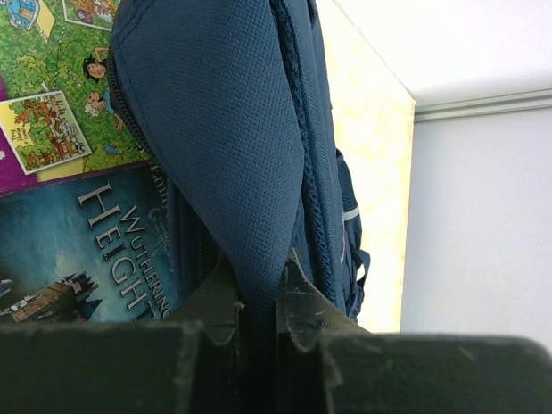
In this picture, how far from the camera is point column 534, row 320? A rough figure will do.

Point column 534, row 320 sits about 0.70 m away.

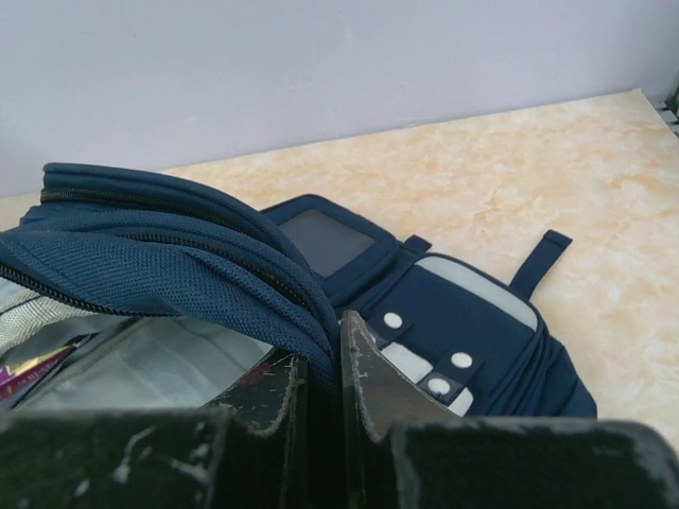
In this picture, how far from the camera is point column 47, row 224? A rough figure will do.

Point column 47, row 224 sits about 0.13 m away.

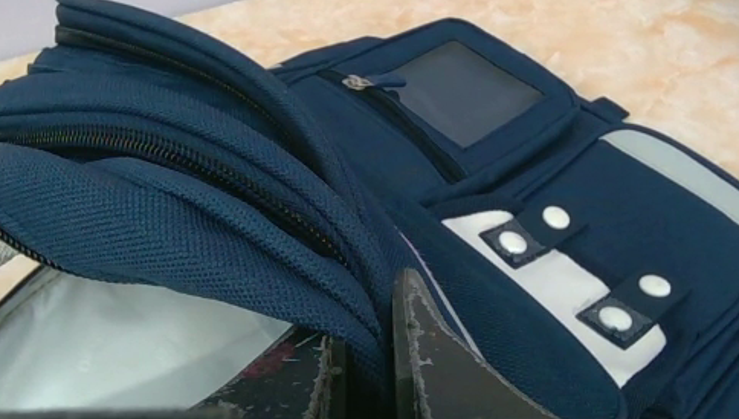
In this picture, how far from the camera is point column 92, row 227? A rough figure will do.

Point column 92, row 227 sits about 0.12 m away.

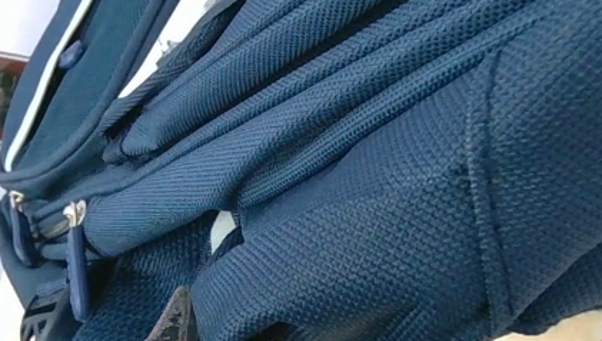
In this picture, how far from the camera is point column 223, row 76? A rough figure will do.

Point column 223, row 76 sits about 0.16 m away.

